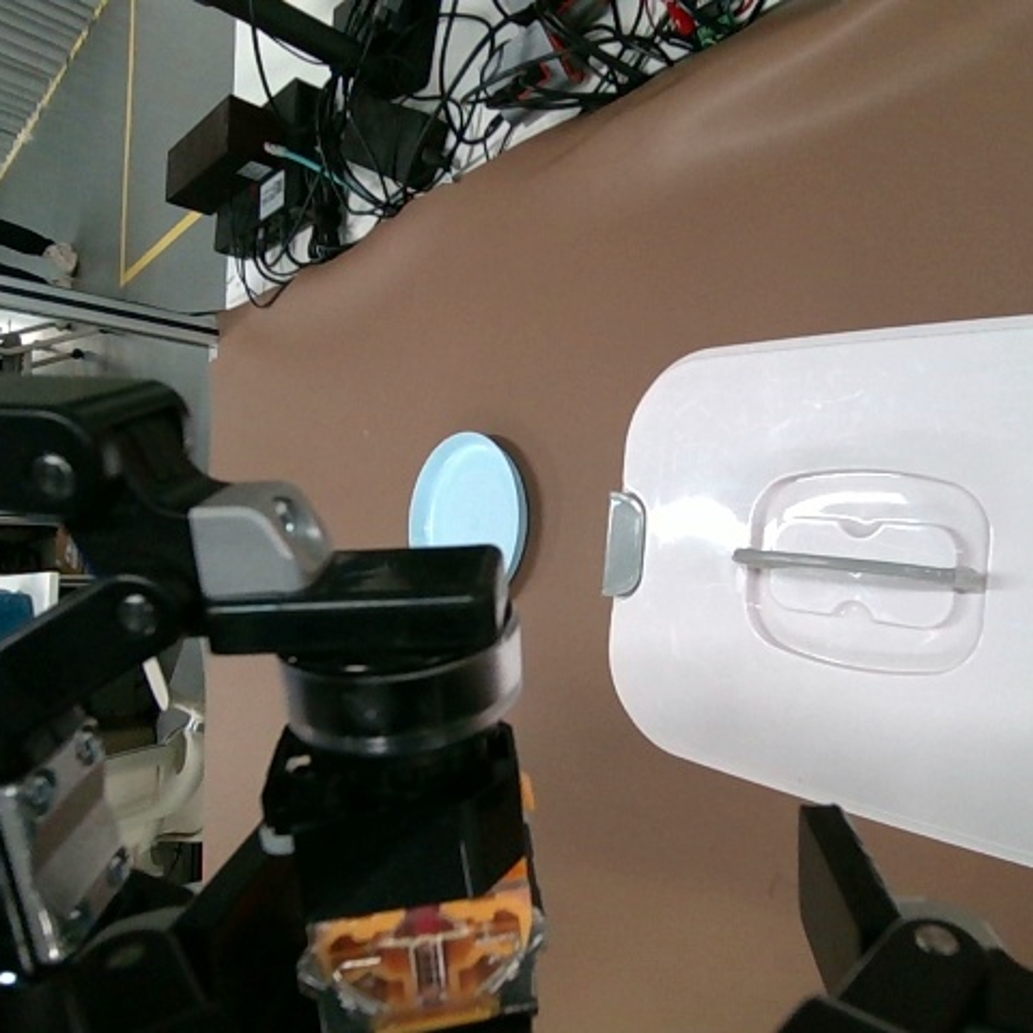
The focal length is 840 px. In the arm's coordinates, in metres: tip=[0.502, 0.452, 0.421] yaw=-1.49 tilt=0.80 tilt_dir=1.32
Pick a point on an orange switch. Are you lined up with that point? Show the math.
Orange switch: at (422, 963)
Where the gripper would land if lowered vertically: (557, 823)
Gap right in the image ≈ -0.013 m
Gap up in the image ≈ -0.023 m
Image right, in the arm's axes = (cos(yaw), sin(yaw)) = (cos(-1.49), sin(-1.49)) = (0.081, -0.997)
Image up, in the arm's axes = (-sin(yaw), cos(yaw)) = (0.997, 0.081)
Move = gap right × image right + gap up × image up = -0.013 × (0.081, -0.997) + (-0.023) × (0.997, 0.081) = (-0.024, 0.011) m
Goal = tip + move = (0.502, 0.452) + (-0.024, 0.011) = (0.478, 0.463) m
Length of the move = √((-0.024)² + 0.011²) = 0.026 m
Lined up (within 0.02 m)? 0.026 ≥ 0.02, so no
